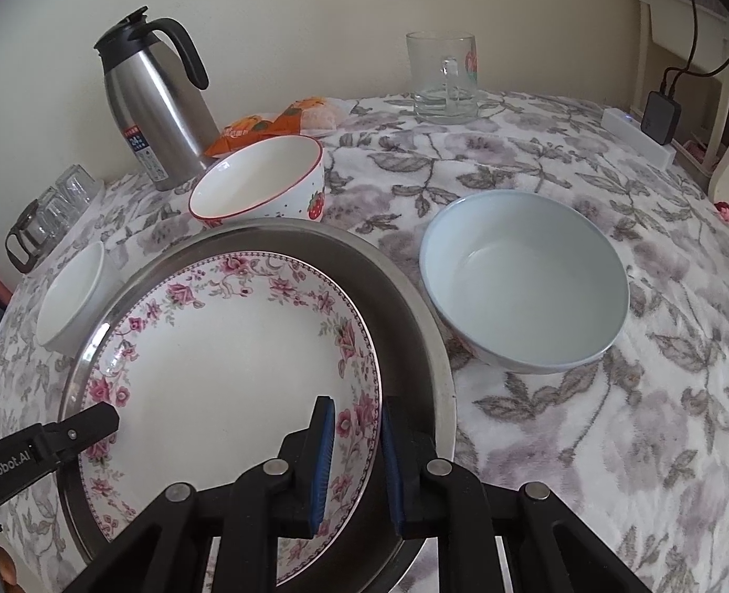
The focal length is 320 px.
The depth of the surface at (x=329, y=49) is 400 millimeters.
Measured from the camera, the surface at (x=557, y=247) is 171 millimeters away.
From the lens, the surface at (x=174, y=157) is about 360 millimeters away.
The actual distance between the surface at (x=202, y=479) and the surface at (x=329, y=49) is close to 557 millimeters.
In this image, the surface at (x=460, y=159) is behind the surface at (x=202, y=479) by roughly 156 millimeters.
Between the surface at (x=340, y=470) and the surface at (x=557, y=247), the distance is 172 millimeters.
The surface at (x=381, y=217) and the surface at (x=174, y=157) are 318 millimeters apart.
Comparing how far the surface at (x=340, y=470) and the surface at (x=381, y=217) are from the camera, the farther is the surface at (x=381, y=217).
